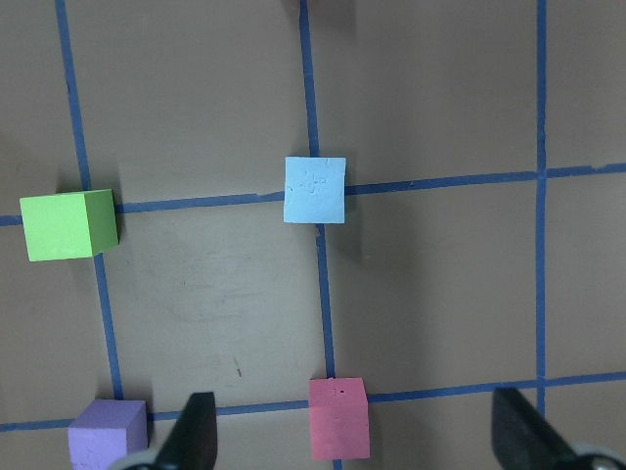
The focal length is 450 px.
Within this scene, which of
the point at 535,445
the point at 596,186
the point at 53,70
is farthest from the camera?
the point at 596,186

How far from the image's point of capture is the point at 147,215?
480 millimetres

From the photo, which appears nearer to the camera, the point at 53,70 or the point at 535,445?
the point at 535,445

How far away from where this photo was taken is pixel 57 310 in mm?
494

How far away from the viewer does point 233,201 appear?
0.480 m

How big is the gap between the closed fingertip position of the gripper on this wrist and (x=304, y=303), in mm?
340

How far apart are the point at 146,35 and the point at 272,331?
0.333 m

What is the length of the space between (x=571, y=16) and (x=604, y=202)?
0.643 feet

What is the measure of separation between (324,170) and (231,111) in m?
0.126

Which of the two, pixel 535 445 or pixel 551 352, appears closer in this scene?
pixel 535 445

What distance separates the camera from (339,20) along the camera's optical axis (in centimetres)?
45.4

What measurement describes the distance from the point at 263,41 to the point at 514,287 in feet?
1.225

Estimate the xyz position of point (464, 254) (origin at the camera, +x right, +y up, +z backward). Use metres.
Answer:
(0.162, -0.019, -0.494)

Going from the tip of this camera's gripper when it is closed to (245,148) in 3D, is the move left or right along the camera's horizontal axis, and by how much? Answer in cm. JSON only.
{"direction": "left", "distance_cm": 8.6}

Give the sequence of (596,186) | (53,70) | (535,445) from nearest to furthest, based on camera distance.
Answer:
(535,445)
(53,70)
(596,186)

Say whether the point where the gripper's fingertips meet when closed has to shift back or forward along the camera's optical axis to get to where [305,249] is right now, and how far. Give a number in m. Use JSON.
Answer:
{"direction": "forward", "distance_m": 0.329}

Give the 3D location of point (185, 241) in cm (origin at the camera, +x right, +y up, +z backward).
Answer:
(-13.9, -0.5, -48.6)

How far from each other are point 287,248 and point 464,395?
0.866 feet

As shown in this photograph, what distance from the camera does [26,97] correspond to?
0.460 metres

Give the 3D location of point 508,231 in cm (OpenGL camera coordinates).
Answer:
(20.8, 0.6, -49.1)

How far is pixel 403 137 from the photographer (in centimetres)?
47.4

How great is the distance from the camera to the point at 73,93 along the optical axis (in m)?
0.460

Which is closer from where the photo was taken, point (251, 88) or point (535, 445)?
point (535, 445)

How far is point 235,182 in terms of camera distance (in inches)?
18.79

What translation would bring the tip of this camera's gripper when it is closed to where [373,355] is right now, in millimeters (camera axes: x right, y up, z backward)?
(52, -76, -349)

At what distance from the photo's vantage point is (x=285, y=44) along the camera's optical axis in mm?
457

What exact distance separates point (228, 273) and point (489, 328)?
296 millimetres
